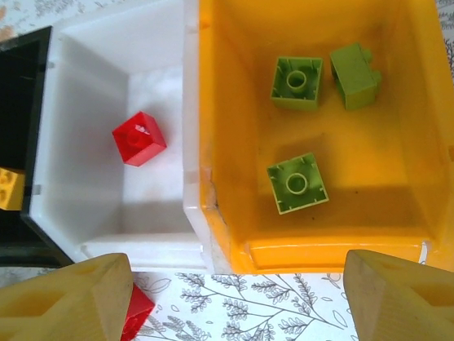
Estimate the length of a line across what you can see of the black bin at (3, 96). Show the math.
Real span ≈ 18.1 cm
Opposite edges: (1, 42), (22, 266)
Span in pixels = sqrt((22 - 1)^2 + (266 - 42)^2) = 225 px
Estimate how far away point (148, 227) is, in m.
0.258
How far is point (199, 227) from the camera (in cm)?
17.5
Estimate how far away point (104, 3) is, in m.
0.335
